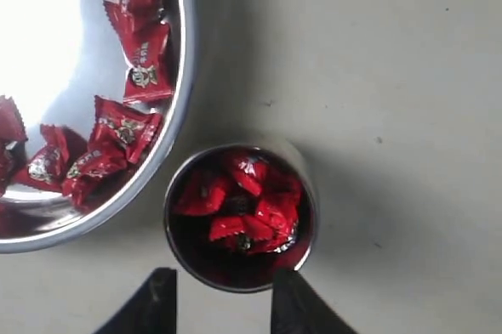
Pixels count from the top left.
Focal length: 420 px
Operator: How far does the steel bowl located at column 53, row 55 sit to either side of the jaws?
Robot: Left: 10.2 centimeters.
Operator: Vertical offset of the steel bowl located at column 53, row 55 w.r.t. gripper axis, gripper frame.
Robot: Up: 5.6 centimeters.
Operator: How much more must the gripper move forward for its fingers to be level with the small steel cup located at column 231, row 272?
Robot: 6.4 centimeters.
Operator: how much further does the gripper need to advance to be level with the steel bowl located at column 53, row 55
Robot: 16.2 centimeters.
